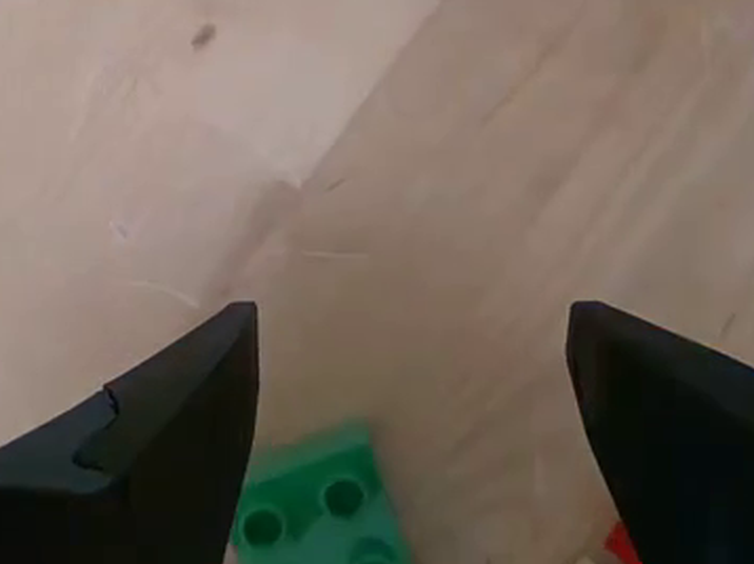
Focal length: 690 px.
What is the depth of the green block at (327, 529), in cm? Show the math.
True size ≈ 3.1 cm
Edge pixels: (239, 560), (392, 507)
Size in pixels = √((392 - 239)² + (560 - 507)²) = 162 px
Depth = focal length · true size / size in pixels = 690 · 3.1 / 162 = 13.2 cm
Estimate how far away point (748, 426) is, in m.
0.065
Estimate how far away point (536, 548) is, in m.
0.152
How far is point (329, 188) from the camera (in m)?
0.153
